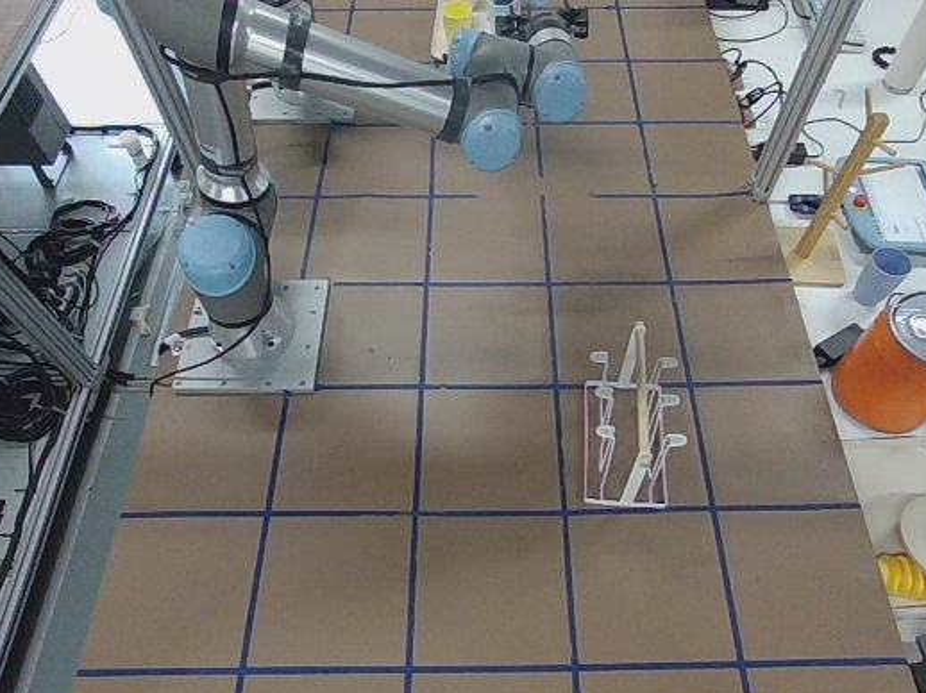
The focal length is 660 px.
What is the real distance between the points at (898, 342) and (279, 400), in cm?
104.4
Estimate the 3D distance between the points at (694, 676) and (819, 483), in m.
0.390
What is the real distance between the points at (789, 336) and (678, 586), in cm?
53.9
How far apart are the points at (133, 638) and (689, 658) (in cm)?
80.8
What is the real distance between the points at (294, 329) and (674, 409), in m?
0.700
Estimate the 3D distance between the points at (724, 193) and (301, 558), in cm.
112.7
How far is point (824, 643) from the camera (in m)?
0.955
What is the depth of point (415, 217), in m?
1.391
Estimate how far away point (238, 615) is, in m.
0.981
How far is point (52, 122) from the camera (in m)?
2.259
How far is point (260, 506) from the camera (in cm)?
106.7
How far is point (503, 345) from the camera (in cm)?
122.2
